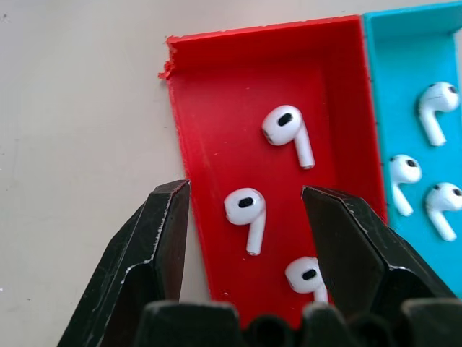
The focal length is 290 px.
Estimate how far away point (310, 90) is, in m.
0.132
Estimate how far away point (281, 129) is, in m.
0.121
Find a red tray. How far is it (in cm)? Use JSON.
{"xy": [228, 77], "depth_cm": 12.5}
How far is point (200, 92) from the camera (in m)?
0.124
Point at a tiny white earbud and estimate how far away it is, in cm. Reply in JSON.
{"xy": [283, 126], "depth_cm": 12.0}
